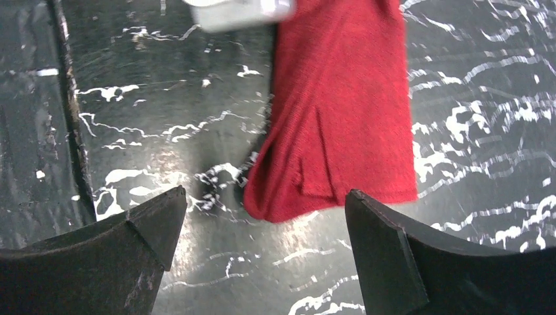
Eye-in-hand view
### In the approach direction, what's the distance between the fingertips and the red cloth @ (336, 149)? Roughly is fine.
about 7 centimeters

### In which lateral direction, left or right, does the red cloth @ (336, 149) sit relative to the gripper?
right

